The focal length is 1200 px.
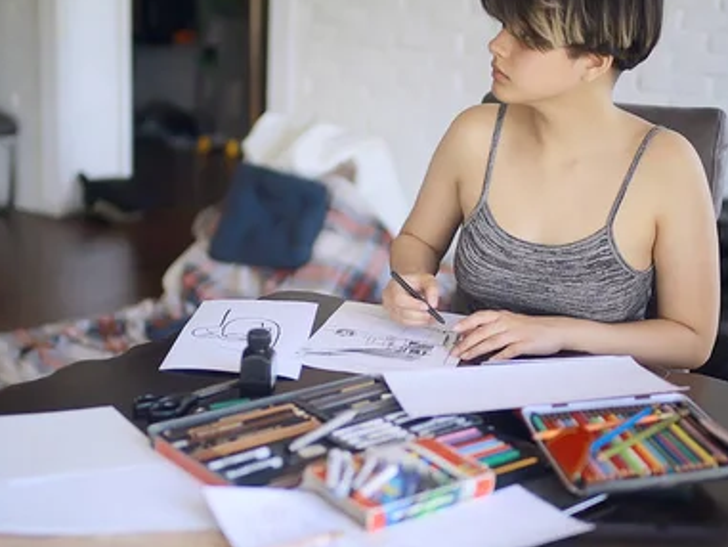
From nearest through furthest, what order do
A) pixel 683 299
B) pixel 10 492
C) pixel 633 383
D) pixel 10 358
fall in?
pixel 10 492 < pixel 633 383 < pixel 683 299 < pixel 10 358

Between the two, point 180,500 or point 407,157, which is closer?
point 180,500

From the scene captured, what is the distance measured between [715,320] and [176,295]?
92.9 inches

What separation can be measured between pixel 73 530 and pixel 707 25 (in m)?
3.12

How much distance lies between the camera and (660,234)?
1.70 m

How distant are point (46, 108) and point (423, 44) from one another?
1.59m

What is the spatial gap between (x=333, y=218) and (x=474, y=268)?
1.87 m

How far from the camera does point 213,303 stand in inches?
63.5

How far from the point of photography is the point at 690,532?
1.08 m

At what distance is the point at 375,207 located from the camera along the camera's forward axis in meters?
3.70

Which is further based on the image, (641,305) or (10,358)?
(10,358)

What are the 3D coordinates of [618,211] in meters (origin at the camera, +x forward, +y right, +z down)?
(1.71, 0.36, -0.09)

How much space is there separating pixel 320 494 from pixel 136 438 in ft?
0.74

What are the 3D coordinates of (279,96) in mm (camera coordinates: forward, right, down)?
(4501, -314, -661)

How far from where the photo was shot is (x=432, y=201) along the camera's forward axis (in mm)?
1863

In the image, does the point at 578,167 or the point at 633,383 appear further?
the point at 578,167

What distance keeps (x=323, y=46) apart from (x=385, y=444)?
3.40m

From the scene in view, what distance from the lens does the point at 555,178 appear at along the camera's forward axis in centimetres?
175

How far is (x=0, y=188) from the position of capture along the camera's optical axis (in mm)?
5043

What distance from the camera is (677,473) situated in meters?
1.13

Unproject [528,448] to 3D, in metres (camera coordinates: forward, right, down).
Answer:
(1.21, 0.17, 0.18)

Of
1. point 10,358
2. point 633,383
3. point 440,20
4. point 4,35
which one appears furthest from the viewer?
point 4,35

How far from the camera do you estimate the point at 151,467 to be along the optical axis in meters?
1.14
